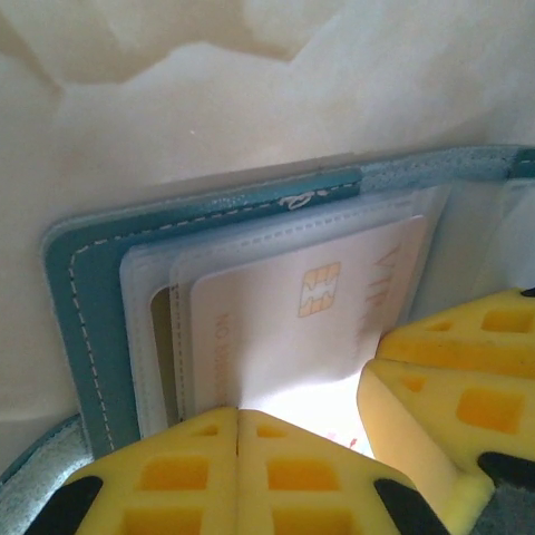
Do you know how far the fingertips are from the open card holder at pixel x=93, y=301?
46 mm

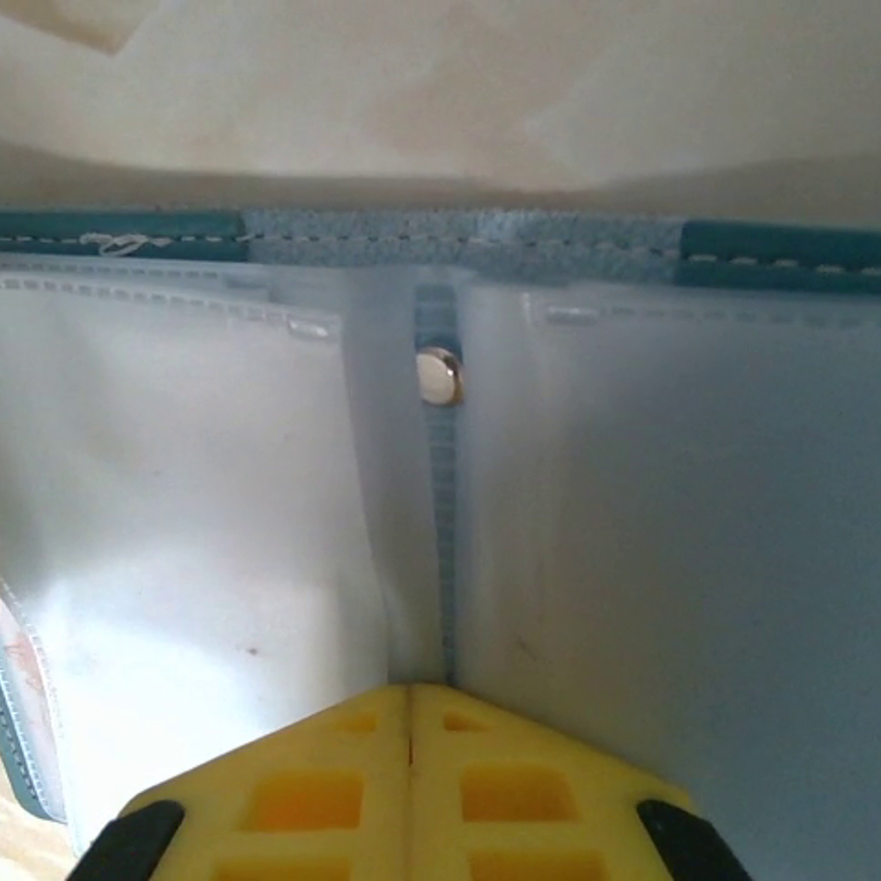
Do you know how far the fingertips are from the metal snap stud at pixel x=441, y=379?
48 mm

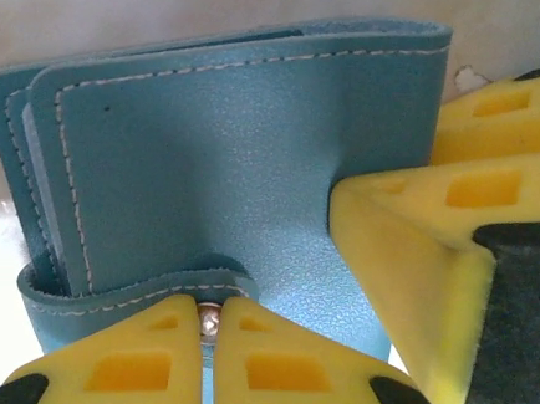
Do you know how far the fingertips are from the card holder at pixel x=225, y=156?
34 mm

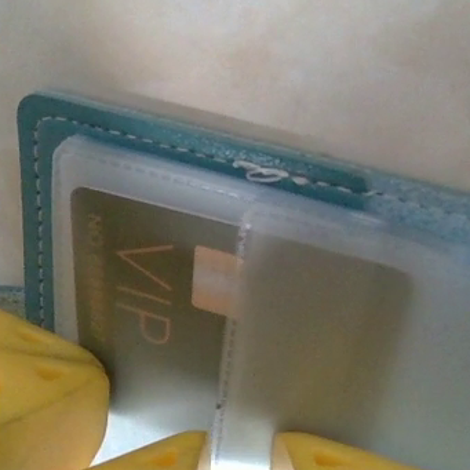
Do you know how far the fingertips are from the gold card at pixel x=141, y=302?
32 mm

